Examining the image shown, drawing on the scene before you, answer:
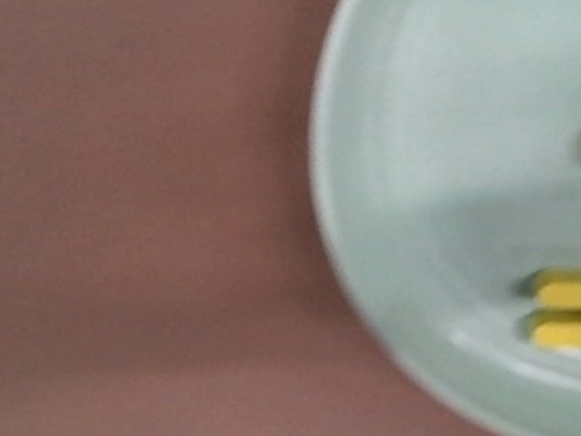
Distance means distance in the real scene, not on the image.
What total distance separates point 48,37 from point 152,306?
89 mm

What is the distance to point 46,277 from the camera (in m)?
0.259

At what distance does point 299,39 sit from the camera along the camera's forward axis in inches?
8.22

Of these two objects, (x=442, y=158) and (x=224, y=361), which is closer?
(x=442, y=158)

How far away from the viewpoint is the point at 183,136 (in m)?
0.227

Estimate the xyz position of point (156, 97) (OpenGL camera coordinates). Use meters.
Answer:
(-0.037, 0.033, -0.223)

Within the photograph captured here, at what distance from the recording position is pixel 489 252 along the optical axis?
0.740 ft

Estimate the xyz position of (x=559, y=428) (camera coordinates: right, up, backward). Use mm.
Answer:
(81, -64, -232)

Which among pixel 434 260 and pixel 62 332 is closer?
pixel 434 260

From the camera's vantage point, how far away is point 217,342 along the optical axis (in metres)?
0.262

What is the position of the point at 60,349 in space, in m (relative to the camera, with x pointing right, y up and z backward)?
(-0.076, -0.044, -0.272)

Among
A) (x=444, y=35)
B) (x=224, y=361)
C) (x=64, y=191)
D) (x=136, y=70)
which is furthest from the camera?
(x=224, y=361)

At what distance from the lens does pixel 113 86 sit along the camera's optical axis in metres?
0.224

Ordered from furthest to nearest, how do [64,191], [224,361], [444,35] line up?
[224,361]
[64,191]
[444,35]

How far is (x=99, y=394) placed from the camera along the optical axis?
28.0 centimetres

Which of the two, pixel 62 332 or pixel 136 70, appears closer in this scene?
pixel 136 70

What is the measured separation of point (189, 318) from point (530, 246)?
11.0cm

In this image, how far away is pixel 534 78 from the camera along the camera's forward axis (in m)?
0.200

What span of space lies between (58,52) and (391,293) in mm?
113

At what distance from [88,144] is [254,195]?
50mm

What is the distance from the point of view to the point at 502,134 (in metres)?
0.208

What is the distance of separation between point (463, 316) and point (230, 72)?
97 millimetres

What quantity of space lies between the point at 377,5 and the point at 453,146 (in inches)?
1.88
